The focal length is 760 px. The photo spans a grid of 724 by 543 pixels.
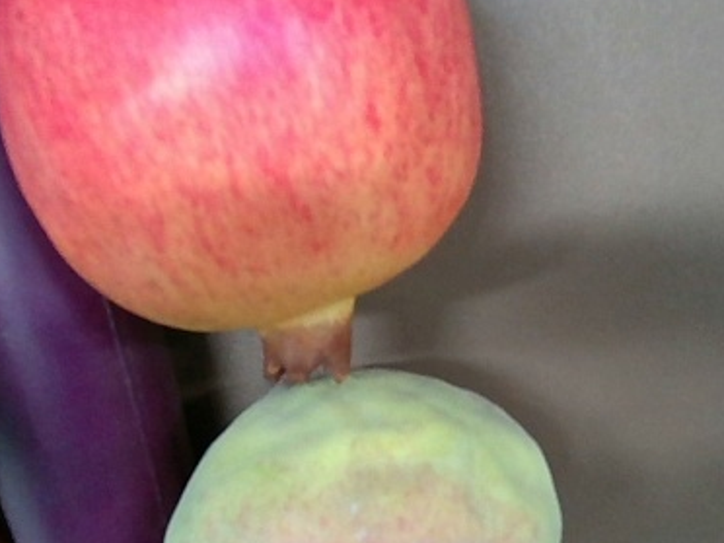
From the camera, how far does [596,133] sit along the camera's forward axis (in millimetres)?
154

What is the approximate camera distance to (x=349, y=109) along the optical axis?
9.6 cm

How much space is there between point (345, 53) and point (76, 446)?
0.088 m

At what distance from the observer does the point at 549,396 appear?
162 mm

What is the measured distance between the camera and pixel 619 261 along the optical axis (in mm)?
156

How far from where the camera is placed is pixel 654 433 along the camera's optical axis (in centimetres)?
15.8

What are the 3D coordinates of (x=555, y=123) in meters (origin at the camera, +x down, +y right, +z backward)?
(-0.030, 0.040, -0.156)

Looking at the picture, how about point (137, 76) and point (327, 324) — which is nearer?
point (137, 76)

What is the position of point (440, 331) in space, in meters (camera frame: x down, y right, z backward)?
(0.013, 0.018, -0.165)

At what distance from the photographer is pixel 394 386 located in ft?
0.407

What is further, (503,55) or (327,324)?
(503,55)

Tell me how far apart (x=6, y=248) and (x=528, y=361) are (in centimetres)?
10.4

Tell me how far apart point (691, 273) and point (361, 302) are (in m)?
0.071

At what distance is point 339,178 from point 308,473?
44 millimetres

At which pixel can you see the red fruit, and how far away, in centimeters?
(232, 90), 9.3 centimeters

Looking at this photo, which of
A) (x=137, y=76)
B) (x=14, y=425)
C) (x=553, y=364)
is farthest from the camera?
(x=553, y=364)

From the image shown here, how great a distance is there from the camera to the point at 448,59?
0.107 metres

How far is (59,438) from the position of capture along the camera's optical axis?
13.8cm
